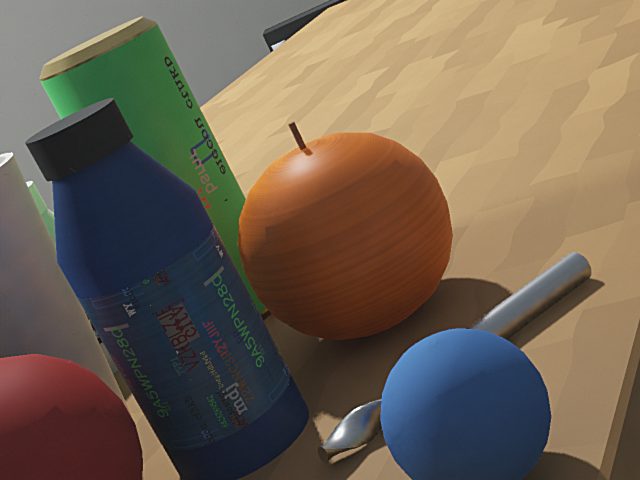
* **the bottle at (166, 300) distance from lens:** 32.8cm.
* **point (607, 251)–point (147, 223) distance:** 16.0cm.
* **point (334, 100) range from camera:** 82.8cm.
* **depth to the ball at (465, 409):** 25.6cm.
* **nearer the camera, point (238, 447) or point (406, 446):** Point (406, 446).
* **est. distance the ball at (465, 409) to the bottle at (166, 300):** 11.0cm.
